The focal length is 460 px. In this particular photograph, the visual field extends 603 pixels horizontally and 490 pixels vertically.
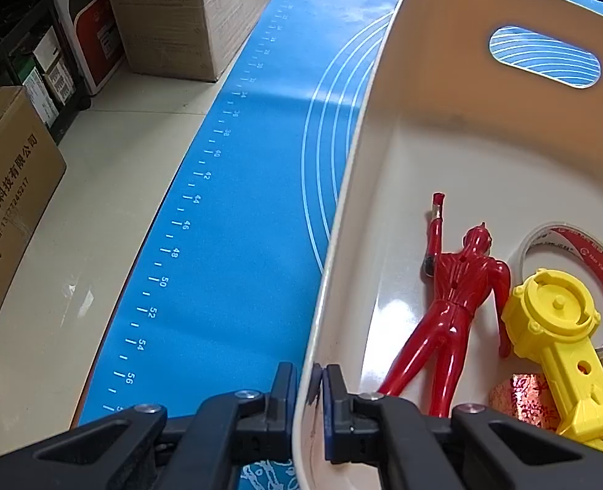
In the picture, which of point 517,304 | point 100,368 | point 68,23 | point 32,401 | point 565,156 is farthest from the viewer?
point 68,23

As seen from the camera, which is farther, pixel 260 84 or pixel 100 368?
pixel 260 84

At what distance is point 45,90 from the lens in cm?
87.4

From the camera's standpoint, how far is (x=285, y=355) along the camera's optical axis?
242 mm

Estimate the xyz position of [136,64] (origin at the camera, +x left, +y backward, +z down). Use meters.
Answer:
(0.422, -1.061, -0.465)

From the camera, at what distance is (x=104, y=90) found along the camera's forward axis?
1054 mm

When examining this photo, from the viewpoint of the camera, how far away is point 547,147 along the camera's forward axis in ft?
1.02

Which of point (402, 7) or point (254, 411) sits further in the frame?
point (402, 7)

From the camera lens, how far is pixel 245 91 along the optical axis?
1.147ft

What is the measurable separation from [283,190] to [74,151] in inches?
33.18

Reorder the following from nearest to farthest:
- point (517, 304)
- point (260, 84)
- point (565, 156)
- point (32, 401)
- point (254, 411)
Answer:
point (254, 411), point (517, 304), point (565, 156), point (260, 84), point (32, 401)

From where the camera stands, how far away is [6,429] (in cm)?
63.5

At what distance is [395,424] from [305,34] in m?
0.38

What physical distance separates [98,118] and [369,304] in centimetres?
97.7

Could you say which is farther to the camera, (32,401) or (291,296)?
(32,401)

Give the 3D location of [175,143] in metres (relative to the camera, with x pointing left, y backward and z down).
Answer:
(0.270, -0.948, -0.220)

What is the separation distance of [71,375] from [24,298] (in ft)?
0.65

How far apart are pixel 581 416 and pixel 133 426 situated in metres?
0.17

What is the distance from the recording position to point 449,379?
0.687 ft

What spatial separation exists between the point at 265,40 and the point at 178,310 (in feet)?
0.86

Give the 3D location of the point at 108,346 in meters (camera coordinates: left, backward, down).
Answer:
(0.111, -0.243, 0.057)

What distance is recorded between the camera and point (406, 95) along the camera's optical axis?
305 mm

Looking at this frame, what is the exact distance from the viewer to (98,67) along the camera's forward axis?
1012mm
